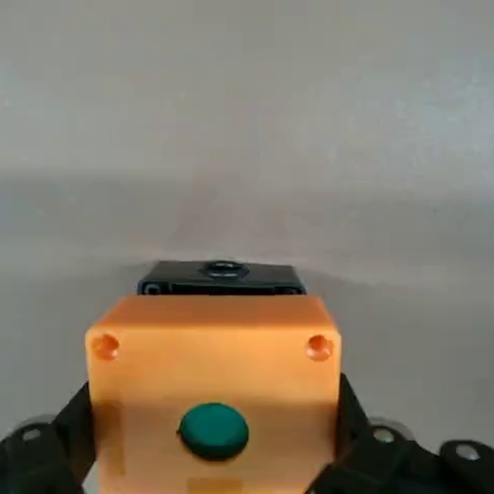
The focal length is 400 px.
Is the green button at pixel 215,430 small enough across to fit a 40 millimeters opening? yes
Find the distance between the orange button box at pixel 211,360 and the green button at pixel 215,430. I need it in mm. 23 millimeters
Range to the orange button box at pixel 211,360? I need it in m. 0.116 meters
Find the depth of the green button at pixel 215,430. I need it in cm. 12.0 centimeters
